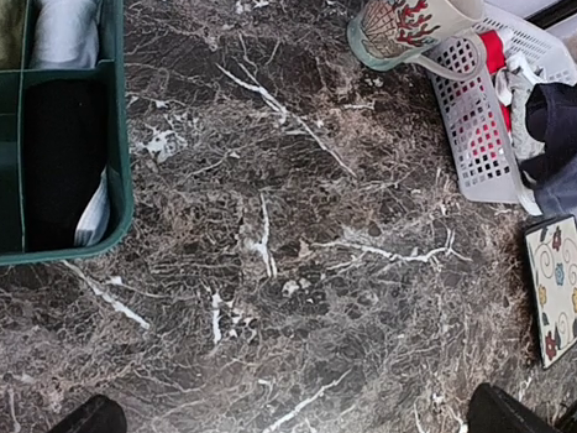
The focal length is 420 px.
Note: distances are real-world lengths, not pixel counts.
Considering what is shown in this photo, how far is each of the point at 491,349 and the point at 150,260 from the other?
16.55 inches

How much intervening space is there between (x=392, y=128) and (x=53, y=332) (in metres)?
0.39

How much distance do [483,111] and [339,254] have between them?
22.4 centimetres

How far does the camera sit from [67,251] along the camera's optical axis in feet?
0.66

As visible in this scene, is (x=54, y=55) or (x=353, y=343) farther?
(x=353, y=343)

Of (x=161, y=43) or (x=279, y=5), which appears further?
(x=279, y=5)

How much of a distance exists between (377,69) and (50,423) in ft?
1.54

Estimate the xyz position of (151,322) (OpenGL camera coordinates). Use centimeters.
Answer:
(-10.1, -7.8, -29.5)

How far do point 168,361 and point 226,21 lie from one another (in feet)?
1.00

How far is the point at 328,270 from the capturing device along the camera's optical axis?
0.38 m

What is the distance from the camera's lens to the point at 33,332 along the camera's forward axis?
0.824 ft

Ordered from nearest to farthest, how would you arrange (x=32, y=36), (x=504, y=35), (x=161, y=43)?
1. (x=32, y=36)
2. (x=161, y=43)
3. (x=504, y=35)

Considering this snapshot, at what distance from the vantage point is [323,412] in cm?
35.0

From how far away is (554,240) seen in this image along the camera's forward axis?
1.931ft

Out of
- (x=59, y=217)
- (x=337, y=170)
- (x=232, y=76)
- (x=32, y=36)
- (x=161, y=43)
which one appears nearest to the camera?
(x=59, y=217)

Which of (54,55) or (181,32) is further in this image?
(181,32)

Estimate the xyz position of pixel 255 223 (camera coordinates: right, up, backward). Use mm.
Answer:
(-28, -6, -352)

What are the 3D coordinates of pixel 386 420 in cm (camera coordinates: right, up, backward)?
(9.6, -20.2, -38.1)

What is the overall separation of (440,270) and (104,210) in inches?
14.15

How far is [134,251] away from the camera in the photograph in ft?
0.98

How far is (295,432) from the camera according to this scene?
333 millimetres

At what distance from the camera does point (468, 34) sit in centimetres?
36.7

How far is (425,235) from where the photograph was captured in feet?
1.48
